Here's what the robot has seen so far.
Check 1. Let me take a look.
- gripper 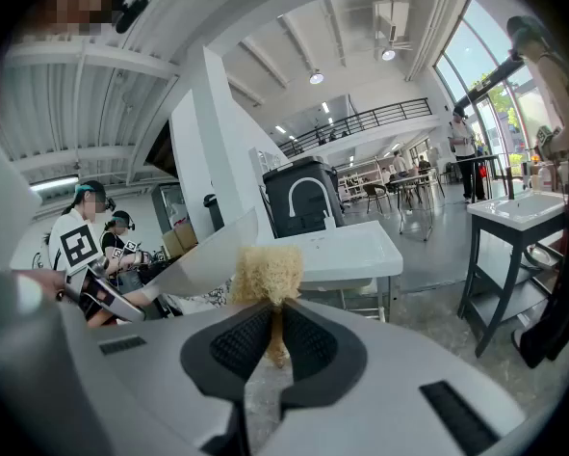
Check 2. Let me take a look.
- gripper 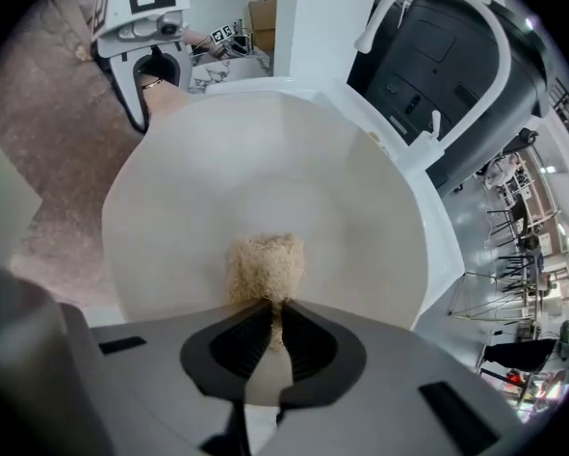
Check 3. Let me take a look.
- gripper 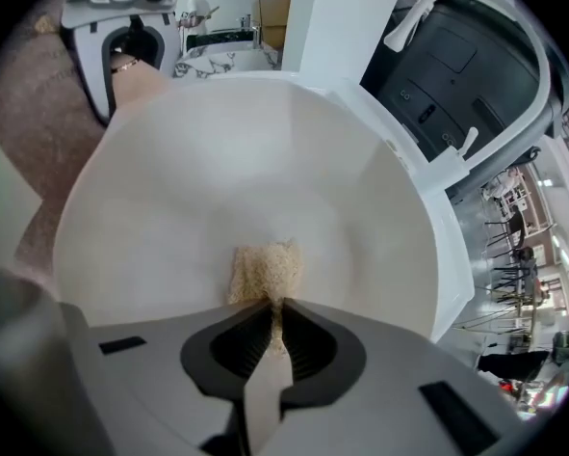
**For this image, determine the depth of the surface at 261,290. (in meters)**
0.112

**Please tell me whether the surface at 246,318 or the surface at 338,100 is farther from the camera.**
surface at 338,100

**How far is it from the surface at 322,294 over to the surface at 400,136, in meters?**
0.415

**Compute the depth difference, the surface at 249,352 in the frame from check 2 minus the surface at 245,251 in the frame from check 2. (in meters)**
-0.038

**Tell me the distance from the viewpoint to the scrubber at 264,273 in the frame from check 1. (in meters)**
0.106

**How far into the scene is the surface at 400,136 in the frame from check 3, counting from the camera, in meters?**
0.276

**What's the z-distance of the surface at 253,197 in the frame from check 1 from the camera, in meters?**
0.978

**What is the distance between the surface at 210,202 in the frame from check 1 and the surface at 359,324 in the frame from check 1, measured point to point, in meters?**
1.536

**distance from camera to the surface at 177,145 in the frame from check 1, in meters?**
1.381

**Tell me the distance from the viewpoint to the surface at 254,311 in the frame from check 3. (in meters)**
0.087

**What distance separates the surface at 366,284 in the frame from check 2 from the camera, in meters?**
0.195

